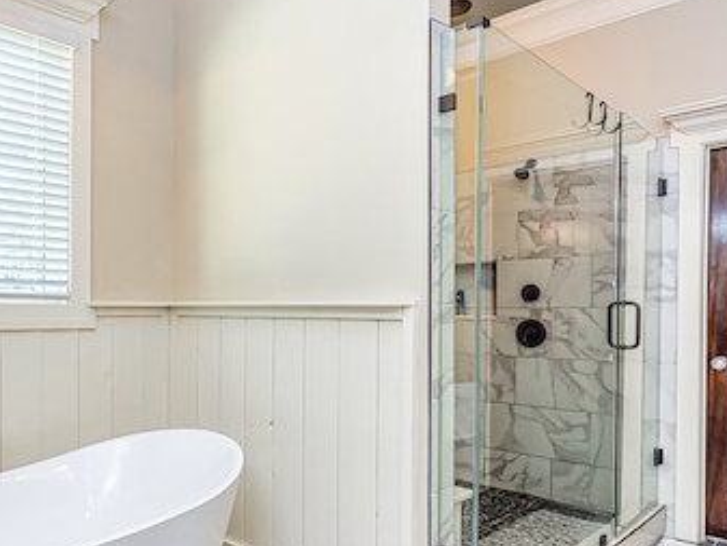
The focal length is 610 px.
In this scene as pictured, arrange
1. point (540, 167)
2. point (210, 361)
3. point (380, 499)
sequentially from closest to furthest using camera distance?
point (380, 499)
point (210, 361)
point (540, 167)

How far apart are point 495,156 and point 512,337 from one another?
1013mm

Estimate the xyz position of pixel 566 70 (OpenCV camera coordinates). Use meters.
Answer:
(1.06, -1.09, 3.71)

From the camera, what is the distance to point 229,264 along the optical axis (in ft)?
8.20

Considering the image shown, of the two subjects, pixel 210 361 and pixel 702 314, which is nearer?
pixel 210 361

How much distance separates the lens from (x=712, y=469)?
3.26m

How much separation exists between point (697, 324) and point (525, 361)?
0.84 metres

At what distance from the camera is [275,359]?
2.28 m

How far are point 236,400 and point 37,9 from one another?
1710 millimetres

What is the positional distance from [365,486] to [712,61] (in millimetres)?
2638

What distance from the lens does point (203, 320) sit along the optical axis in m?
2.56

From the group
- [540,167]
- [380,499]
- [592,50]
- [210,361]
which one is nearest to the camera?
[380,499]

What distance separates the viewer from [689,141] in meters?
3.35

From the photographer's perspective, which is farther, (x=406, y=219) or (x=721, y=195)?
(x=721, y=195)

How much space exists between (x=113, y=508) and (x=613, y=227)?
261cm

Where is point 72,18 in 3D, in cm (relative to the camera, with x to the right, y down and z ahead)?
(-118, -102, 239)

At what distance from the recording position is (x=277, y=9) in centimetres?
239

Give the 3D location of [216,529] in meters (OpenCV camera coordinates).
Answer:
(-0.41, 0.72, 1.62)

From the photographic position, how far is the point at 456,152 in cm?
202

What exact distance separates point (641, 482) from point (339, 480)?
188 centimetres

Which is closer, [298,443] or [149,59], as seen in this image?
[298,443]

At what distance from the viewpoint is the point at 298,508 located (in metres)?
2.16

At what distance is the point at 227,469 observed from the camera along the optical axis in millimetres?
1887
